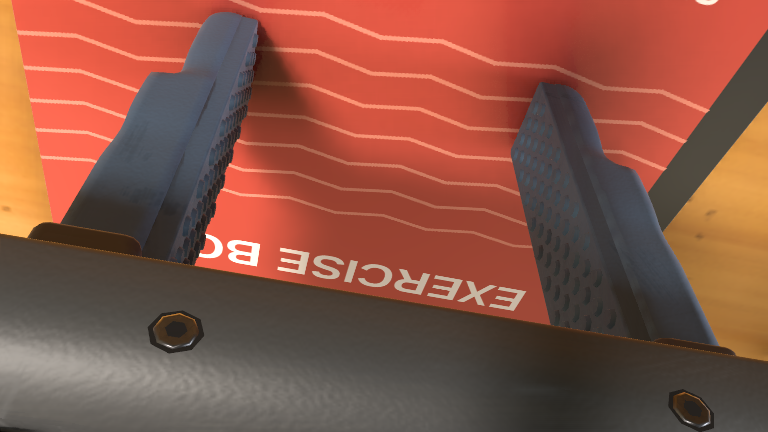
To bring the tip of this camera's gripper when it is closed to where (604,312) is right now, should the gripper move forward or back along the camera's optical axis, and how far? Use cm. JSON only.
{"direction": "back", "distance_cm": 5.2}

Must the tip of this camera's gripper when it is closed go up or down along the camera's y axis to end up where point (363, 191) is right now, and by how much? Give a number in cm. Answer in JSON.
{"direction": "down", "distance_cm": 2.2}

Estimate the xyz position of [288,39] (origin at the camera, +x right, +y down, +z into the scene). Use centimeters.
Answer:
(-2.0, -3.8, 14.3)

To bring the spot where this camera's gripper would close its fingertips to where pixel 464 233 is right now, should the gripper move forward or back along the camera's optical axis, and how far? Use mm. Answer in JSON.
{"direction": "forward", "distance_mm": 35}

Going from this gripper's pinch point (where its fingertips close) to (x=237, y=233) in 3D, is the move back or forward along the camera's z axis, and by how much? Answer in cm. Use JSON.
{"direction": "forward", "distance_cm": 3.9}

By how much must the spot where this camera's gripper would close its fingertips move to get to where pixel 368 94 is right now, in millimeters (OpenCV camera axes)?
(-6, 1, 2)

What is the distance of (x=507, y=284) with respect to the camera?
201 mm

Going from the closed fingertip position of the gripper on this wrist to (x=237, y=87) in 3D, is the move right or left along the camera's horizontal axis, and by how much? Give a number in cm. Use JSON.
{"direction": "left", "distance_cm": 2.9}

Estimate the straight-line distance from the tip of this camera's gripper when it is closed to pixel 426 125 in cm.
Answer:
1.3

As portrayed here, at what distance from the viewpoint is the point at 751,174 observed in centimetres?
17.2

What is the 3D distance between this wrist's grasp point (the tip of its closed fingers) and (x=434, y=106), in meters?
0.011

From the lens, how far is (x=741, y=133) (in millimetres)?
157

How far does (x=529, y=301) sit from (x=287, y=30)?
0.372 feet

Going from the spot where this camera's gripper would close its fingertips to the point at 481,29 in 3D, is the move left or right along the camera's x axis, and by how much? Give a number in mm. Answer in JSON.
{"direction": "right", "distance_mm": 18}

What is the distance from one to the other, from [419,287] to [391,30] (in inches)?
3.47

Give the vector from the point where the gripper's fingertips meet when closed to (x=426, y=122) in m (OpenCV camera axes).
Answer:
(0.008, 0.006, 0.008)

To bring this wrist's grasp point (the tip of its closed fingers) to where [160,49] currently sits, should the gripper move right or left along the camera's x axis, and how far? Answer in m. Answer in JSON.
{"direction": "left", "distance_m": 0.051}

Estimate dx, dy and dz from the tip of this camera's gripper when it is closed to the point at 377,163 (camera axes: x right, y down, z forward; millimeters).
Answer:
(-4, 15, 17)

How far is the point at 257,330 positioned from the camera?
0.203ft

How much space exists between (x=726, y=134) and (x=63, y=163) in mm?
164
